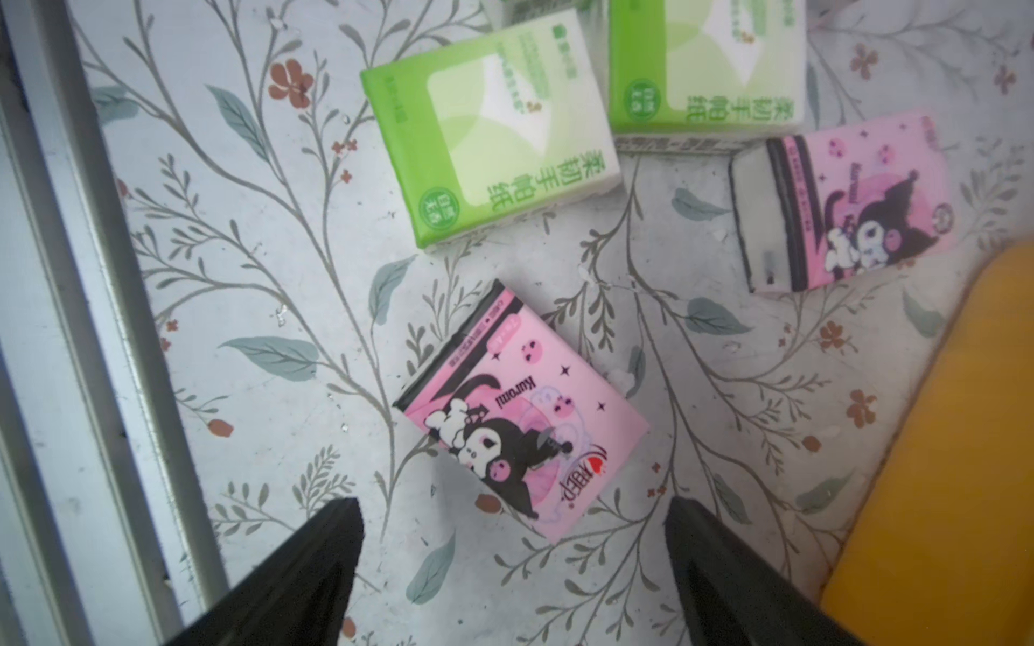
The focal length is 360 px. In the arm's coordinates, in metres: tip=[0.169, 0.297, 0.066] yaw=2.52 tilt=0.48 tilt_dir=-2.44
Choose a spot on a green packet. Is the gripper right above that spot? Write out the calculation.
Green packet: at (490, 113)
Where the gripper would land: (505, 478)
Gap right in the picture ~ -0.005 m
Gap up in the picture ~ 0.111 m
Picture right, in the arm's axes = (cos(yaw), sin(yaw)) = (cos(2.52), sin(2.52)) = (-0.813, 0.582)
Picture up, in the arm's axes = (-sin(yaw), cos(yaw)) = (-0.582, -0.813)
Move = gap right * picture right + gap up * picture up = -0.005 * (-0.813, 0.582) + 0.111 * (-0.582, -0.813) = (-0.061, -0.093) m
New position = tip + move = (0.169, 0.297) + (-0.061, -0.093) = (0.108, 0.204) m
Length of the move = sqrt((-0.061)**2 + (-0.093)**2) = 0.111 m
Lined up (within 0.02 m)? 0.111 >= 0.02, so no
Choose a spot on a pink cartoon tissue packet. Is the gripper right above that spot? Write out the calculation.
Pink cartoon tissue packet: at (508, 398)
Where the gripper would land: (505, 478)
Gap right in the picture ~ 0.001 m
Gap up in the picture ~ 0.026 m
Picture right, in the arm's axes = (cos(yaw), sin(yaw)) = (cos(2.52), sin(2.52)) = (-0.813, 0.582)
Picture up, in the arm's axes = (-sin(yaw), cos(yaw)) = (-0.582, -0.813)
Move = gap right * picture right + gap up * picture up = 0.001 * (-0.813, 0.582) + 0.026 * (-0.582, -0.813) = (-0.016, -0.021) m
New position = tip + move = (0.169, 0.297) + (-0.016, -0.021) = (0.153, 0.276) m
Length of the move = sqrt((-0.016)**2 + (-0.021)**2) = 0.026 m
Lined up (within 0.02 m)? 0.026 >= 0.02, so no
